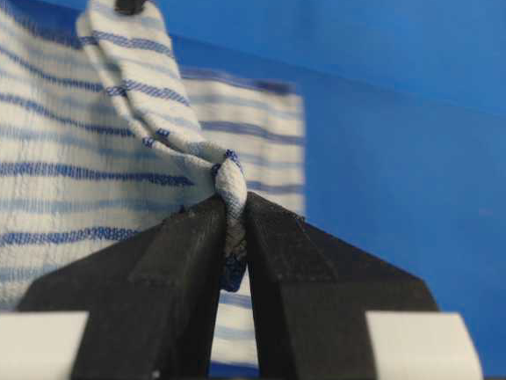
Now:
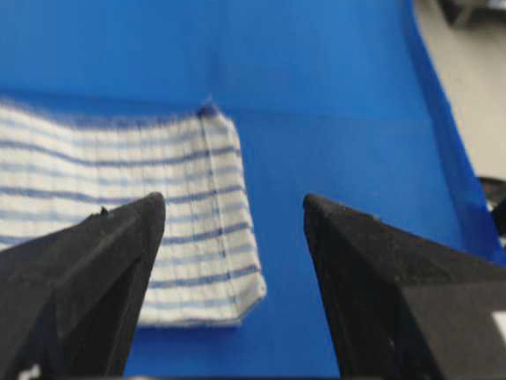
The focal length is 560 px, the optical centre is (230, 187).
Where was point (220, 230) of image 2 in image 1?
hidden
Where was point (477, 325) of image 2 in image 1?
on the gripper
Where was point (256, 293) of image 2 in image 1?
hidden
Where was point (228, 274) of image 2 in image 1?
hidden
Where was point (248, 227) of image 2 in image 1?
hidden
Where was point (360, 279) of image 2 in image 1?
on the gripper
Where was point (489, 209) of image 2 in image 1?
out of view
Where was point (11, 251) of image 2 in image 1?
on the gripper
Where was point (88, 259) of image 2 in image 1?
on the gripper
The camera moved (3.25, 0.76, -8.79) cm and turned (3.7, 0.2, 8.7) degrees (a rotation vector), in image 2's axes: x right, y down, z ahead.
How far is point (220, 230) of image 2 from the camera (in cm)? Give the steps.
In image 1: hidden, so can't triangulate
Depth ≈ 32.9 cm
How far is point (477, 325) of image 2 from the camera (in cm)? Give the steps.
In image 1: it moves with the camera, so can't triangulate
Depth ≈ 8.7 cm
